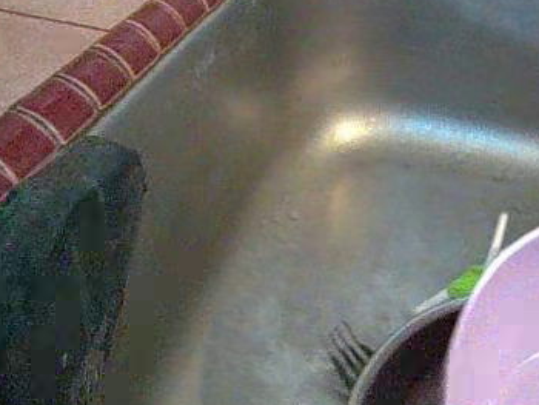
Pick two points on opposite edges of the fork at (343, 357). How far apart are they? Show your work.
Actual size ~ 1.7 cm
Edges: (334, 367), (360, 342)
Size in the image = sqrt((360 - 334)**2 + (367 - 342)**2) = 36 px
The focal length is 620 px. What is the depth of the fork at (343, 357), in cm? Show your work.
Depth = focal length * actual size / size in the image = 620 * 1.7 / 36 = 29.3 cm
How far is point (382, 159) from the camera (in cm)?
36.8
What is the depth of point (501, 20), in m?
0.34
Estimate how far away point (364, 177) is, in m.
0.36
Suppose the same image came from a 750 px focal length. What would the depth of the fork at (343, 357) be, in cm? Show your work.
Depth = focal length * actual size / size in the image = 750 * 1.7 / 36 = 35.4 cm
